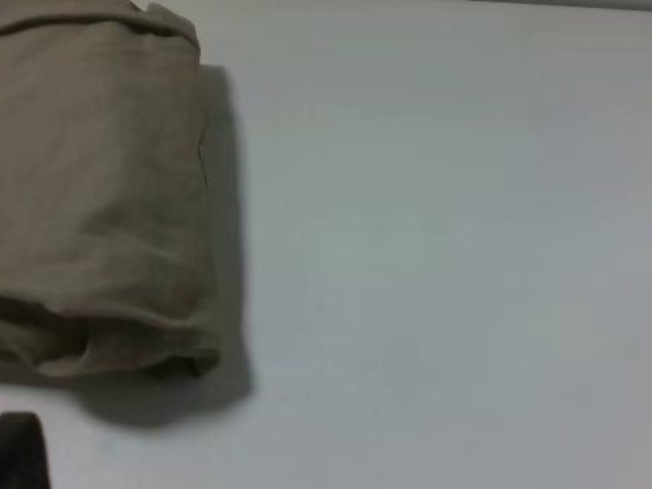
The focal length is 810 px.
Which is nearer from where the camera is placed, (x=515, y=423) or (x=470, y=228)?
(x=515, y=423)

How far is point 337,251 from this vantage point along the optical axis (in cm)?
48.1

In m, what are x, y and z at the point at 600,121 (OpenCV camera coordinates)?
(0.190, -0.085, 0.567)

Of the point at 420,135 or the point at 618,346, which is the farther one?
the point at 420,135

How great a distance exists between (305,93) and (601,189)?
0.698ft

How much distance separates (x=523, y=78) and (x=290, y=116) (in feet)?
0.57

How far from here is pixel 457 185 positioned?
521 millimetres

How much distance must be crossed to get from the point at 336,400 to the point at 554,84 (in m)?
0.31

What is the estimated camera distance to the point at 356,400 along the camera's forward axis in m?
0.41

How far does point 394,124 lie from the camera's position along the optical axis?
0.56 meters

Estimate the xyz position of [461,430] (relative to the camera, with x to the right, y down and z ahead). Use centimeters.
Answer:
(6.8, 9.3, 40.5)

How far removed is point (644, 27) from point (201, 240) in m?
0.43

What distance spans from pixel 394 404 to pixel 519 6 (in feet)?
1.28

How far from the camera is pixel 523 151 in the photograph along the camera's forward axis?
54.5 cm

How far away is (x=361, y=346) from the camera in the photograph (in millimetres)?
436

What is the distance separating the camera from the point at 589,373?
1.407 feet

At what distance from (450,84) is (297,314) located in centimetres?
23.7

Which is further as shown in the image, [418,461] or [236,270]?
[236,270]

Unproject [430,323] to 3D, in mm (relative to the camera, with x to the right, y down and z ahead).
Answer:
(58, 44, 448)

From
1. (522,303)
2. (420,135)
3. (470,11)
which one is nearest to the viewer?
(522,303)

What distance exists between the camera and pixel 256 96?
57.7 cm

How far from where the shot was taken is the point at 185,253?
37.9 cm

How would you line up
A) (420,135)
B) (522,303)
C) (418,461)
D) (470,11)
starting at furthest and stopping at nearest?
1. (470,11)
2. (420,135)
3. (522,303)
4. (418,461)
